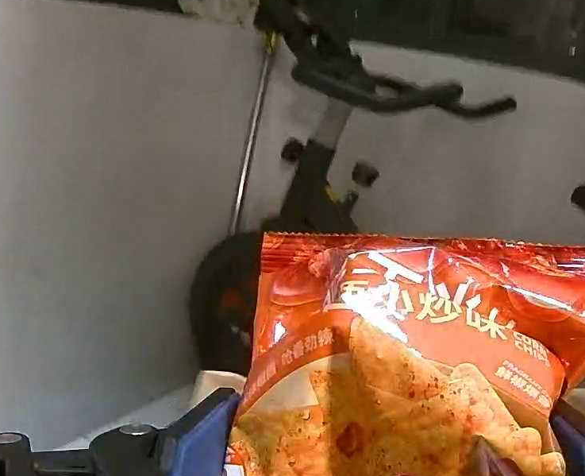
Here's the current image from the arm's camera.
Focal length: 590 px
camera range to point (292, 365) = 130 mm
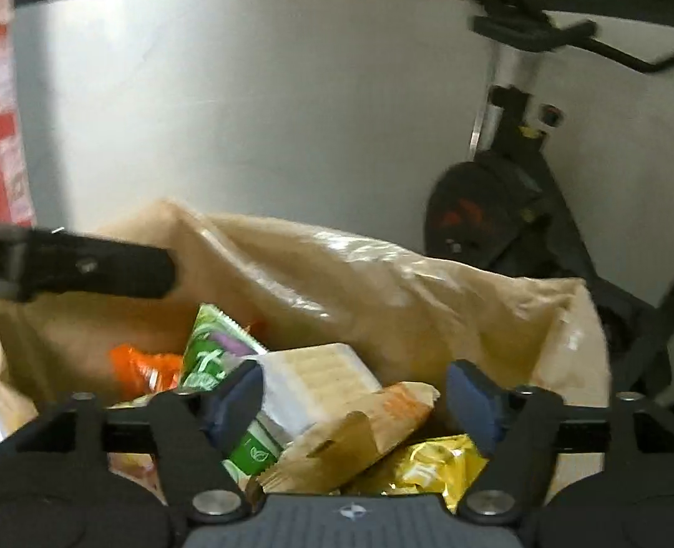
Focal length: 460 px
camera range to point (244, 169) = 1180 mm
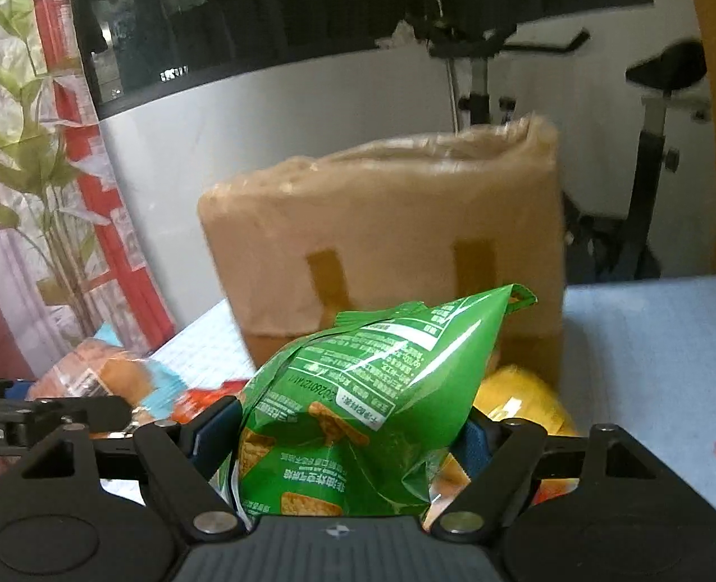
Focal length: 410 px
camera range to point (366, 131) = 1425 mm
